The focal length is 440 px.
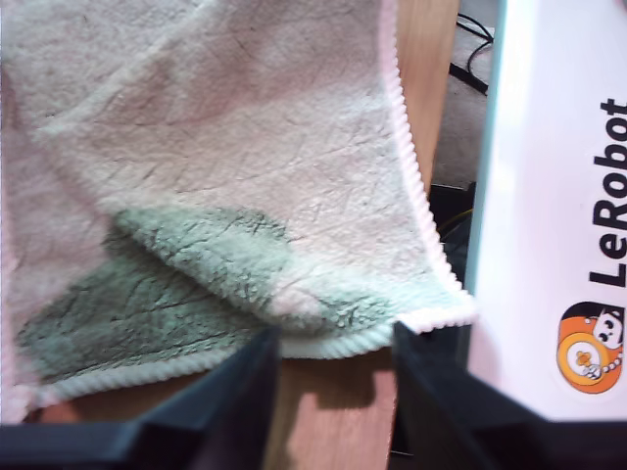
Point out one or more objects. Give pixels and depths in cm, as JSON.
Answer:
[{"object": "tea towel", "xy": [246, 148], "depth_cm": 25.6}, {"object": "white LeRobot board", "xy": [558, 196], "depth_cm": 25.0}]

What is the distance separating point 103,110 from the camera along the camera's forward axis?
25.7 cm

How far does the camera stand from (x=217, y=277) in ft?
0.733

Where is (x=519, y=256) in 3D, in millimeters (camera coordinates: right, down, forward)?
(110, 9, 245)

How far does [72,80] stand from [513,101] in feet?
0.853

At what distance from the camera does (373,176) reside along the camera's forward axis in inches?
10.05

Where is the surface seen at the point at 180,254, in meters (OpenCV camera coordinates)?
(-0.071, 0.007, 0.226)

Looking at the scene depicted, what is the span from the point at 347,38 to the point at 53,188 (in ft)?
0.628

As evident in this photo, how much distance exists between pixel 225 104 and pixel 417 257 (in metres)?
0.142

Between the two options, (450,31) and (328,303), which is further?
(450,31)

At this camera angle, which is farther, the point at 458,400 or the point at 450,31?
the point at 450,31

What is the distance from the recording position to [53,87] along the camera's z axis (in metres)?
0.259

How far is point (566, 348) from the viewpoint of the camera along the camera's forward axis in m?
0.232

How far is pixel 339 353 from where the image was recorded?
0.706 feet

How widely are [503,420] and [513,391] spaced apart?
0.171 metres

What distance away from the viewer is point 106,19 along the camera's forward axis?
26.9 centimetres

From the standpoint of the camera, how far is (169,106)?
0.259 m

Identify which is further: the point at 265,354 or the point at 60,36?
the point at 60,36
